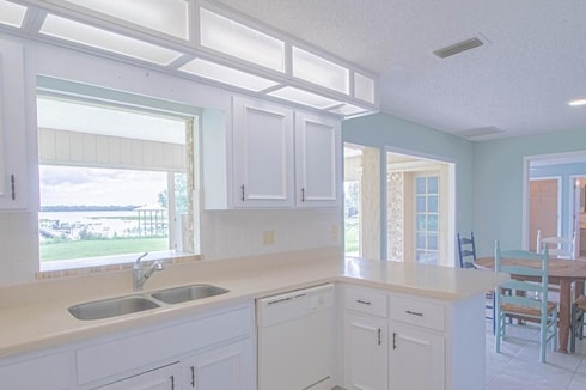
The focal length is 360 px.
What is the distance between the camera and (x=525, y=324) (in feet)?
12.1

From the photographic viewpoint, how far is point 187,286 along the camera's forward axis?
7.27 ft

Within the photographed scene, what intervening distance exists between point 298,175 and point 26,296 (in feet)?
5.74

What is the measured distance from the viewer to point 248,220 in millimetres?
2708

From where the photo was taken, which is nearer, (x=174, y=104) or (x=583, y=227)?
(x=174, y=104)

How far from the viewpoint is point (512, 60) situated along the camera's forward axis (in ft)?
8.39

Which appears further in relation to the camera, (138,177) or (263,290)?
(138,177)

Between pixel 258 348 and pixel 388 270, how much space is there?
1.05m

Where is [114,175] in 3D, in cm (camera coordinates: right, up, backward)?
(-191, 20, -394)

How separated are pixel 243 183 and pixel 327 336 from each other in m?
1.16

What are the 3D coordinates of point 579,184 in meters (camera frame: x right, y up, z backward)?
(5.96, 0.20, -7.24)

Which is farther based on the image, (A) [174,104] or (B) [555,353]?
(B) [555,353]

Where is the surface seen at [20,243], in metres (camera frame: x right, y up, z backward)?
(-1.33, -0.24, -1.80)

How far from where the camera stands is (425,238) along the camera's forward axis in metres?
5.70

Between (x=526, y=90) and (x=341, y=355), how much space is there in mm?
2815

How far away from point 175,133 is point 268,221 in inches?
75.2

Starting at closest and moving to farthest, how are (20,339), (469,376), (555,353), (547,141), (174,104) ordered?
(20,339), (469,376), (174,104), (555,353), (547,141)

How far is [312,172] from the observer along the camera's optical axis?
2.80 meters

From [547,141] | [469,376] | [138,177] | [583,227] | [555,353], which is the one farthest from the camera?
[583,227]

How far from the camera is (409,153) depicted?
173 inches

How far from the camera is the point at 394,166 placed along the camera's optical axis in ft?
19.3

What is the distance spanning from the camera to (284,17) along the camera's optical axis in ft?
6.71

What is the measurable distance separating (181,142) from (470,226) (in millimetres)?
4454
